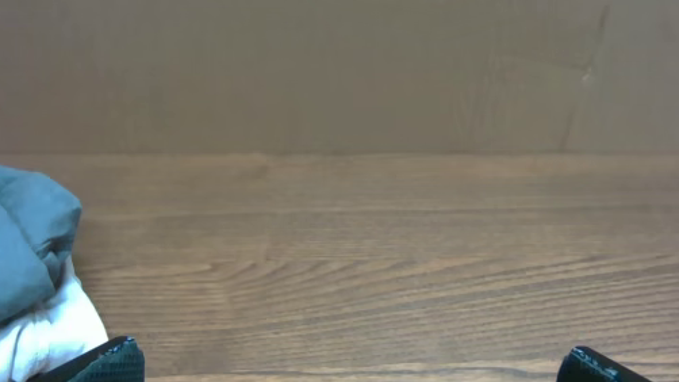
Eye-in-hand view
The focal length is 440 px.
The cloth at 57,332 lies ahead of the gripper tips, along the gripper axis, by 0.147 metres.
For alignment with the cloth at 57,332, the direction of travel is left.
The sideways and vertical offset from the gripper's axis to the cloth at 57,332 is 0.193 metres to the left and 0.126 metres down.
